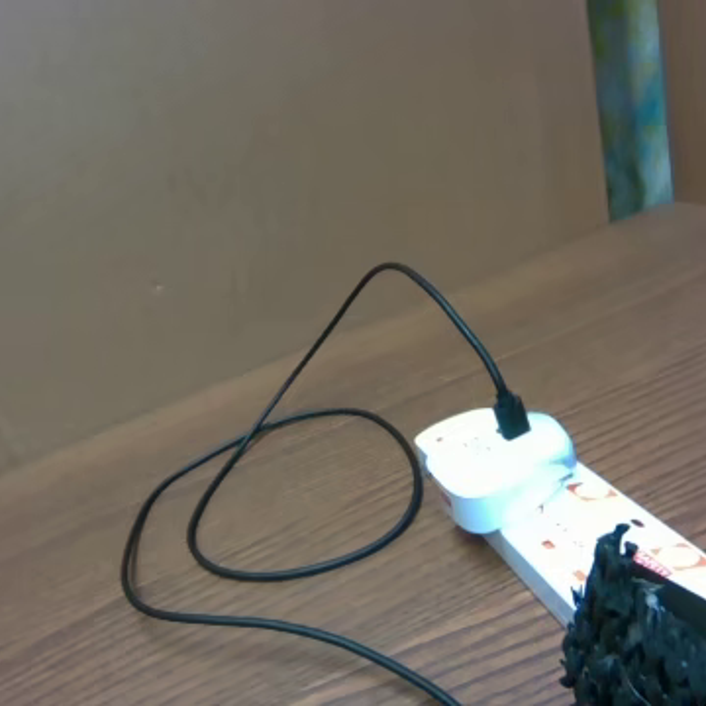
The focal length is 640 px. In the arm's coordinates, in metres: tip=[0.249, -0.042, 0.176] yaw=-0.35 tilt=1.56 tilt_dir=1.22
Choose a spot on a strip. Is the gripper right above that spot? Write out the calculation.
Strip: pixel (577, 514)
Going straight down, the gripper lands: below the picture
Gap right in the picture ≈ 0.093 m
Gap up in the picture ≈ 0.170 m
Picture right, in the arm's axes = (cos(yaw), sin(yaw)) = (cos(-0.35), sin(-0.35)) = (0.939, -0.343)
Picture up, in the arm's axes = (-sin(yaw), cos(yaw)) = (0.343, 0.939)
Move = gap right × picture right + gap up × picture up = 0.093 × (0.939, -0.343) + 0.170 × (0.343, 0.939) = (0.146, 0.128) m
New position = tip + move = (0.249, -0.042) + (0.146, 0.128) = (0.395, 0.086) m
Distance to move = √(0.146² + 0.128²) = 0.194 m
Lined up (within 0.02 m)? 0.194 ≥ 0.02, so no
